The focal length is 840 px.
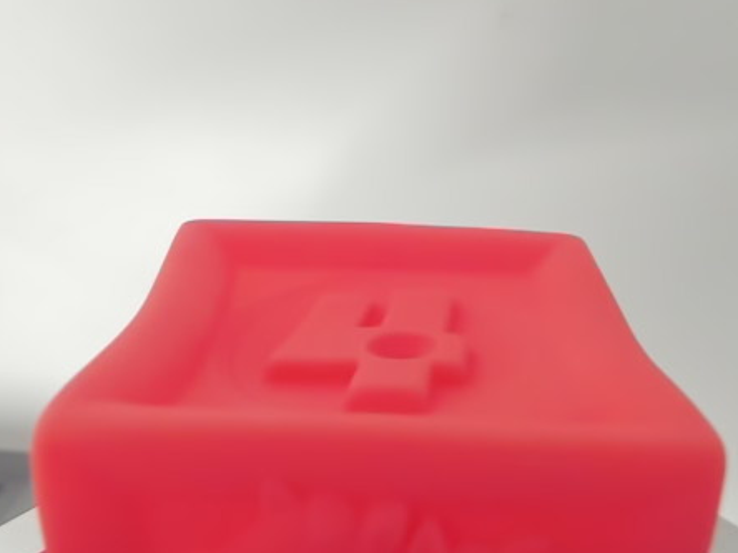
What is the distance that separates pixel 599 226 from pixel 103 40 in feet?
0.455

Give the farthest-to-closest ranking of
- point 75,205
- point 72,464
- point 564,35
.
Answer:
point 75,205 → point 564,35 → point 72,464

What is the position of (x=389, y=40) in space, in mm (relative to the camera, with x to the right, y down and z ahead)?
(5, -60, 212)

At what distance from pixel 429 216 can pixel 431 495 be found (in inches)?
6.37

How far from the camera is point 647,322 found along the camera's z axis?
0.235 meters

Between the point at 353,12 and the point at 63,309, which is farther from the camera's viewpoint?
the point at 63,309

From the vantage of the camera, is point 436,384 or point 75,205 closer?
point 436,384

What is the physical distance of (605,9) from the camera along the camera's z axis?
207 mm

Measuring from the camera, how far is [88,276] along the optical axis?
0.237 metres

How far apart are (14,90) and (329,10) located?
85 mm

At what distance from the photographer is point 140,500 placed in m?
0.070

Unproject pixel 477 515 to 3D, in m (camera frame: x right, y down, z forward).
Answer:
(0.009, 0.020, 0.070)

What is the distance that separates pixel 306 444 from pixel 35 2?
0.603 feet

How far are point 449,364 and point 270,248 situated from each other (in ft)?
0.106

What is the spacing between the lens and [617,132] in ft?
0.714

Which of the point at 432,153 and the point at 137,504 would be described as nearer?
the point at 137,504

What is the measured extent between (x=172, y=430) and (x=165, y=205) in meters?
0.168

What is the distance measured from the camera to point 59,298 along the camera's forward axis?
23.9 cm

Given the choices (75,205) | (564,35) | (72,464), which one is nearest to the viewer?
(72,464)

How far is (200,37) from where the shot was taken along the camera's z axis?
214mm

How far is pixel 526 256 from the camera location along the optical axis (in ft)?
0.341

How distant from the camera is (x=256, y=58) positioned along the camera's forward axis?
8.46 inches

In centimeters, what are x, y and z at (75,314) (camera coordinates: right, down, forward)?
(-8.2, 1.1, 24.1)
